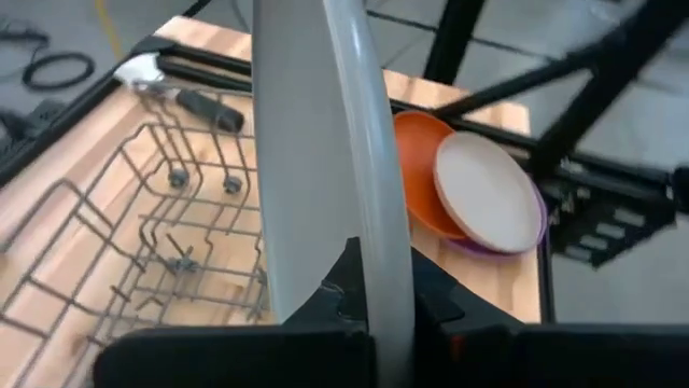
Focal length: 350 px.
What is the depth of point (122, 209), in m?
0.466
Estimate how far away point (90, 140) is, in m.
0.530
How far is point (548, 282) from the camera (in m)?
0.475
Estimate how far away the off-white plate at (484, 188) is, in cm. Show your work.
Real span ≈ 18.7 cm
Opposite edges: (441, 143), (533, 245)
Apparent span = √((533 - 441)² + (245 - 143)²) = 137 px
Distance = focal length · real span / apparent span = 350 · 18.7 / 137 = 47.8 cm
